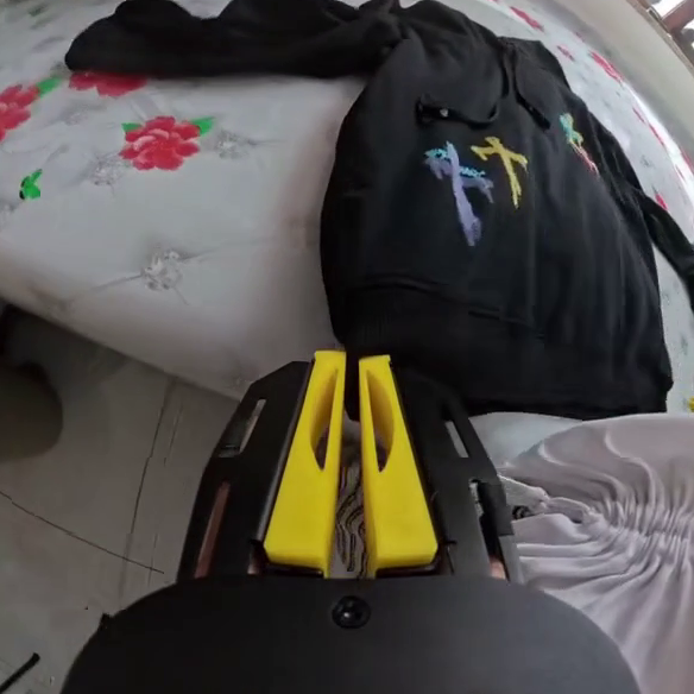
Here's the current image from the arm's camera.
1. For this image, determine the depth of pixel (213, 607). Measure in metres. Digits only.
0.045
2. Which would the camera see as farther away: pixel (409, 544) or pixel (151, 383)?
pixel (151, 383)
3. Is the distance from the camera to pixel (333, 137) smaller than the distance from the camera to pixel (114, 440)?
Yes
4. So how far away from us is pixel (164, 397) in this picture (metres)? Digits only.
0.954
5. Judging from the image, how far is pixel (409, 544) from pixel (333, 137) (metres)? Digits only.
0.379
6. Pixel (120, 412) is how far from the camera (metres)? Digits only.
0.906
